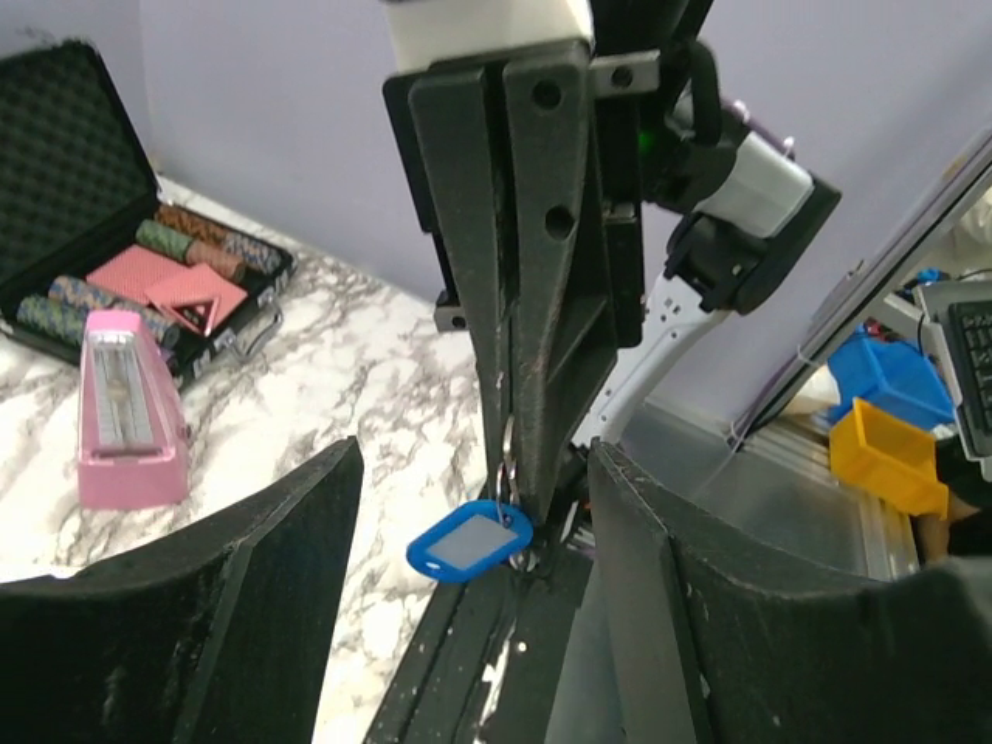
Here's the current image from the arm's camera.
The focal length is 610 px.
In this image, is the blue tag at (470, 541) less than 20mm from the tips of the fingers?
no
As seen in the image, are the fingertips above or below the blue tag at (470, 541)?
above
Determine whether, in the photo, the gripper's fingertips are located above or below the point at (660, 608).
above
